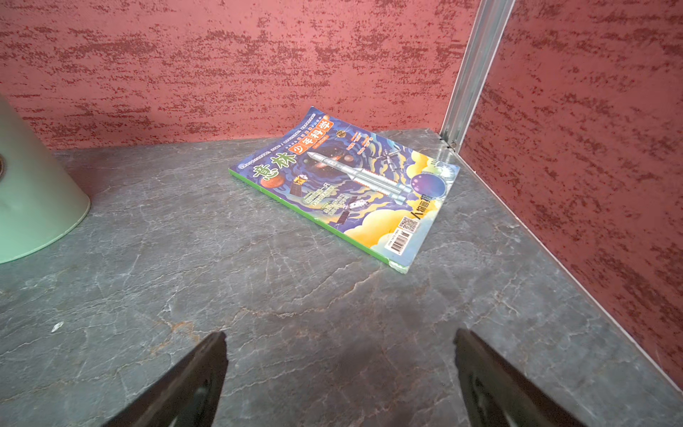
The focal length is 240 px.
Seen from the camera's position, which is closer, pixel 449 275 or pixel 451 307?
pixel 451 307

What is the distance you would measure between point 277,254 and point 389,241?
0.376ft

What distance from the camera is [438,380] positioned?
17.0 cm

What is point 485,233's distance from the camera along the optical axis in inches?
10.60

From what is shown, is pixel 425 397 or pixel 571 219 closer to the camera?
pixel 425 397

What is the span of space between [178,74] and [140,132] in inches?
4.82

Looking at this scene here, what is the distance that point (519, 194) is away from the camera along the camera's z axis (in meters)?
0.356

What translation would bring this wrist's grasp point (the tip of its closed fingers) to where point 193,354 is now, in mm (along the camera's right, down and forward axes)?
(-49, -5, -15)

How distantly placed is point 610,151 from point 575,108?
2.35 inches

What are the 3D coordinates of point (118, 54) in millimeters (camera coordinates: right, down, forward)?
(-306, -202, 335)

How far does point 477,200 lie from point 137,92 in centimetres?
51.5

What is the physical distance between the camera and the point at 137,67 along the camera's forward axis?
0.348 meters

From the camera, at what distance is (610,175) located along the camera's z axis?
248 millimetres

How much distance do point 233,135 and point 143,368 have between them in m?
0.351

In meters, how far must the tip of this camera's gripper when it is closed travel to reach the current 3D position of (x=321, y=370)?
0.097

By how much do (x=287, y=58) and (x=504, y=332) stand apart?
16.32 inches

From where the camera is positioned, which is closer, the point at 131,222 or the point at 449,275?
the point at 449,275

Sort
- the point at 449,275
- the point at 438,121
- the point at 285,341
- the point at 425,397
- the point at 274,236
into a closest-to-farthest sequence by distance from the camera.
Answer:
1. the point at 425,397
2. the point at 285,341
3. the point at 449,275
4. the point at 274,236
5. the point at 438,121

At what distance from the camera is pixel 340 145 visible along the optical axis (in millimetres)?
374

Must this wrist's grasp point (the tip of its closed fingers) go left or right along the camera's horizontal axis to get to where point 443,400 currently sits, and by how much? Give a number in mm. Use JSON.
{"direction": "right", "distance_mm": 72}

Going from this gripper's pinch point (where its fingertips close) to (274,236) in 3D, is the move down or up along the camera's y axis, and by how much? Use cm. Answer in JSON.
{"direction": "up", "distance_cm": 2.3}

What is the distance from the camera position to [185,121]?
40.5cm

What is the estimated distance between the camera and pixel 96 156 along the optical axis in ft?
1.176

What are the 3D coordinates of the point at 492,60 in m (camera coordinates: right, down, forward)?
(0.251, -0.223, 0.385)

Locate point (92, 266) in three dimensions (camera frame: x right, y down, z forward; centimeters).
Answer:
(-23.1, 5.1, 22.7)

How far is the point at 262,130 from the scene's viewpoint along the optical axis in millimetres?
433

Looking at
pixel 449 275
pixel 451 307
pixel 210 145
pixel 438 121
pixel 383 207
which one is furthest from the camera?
pixel 438 121
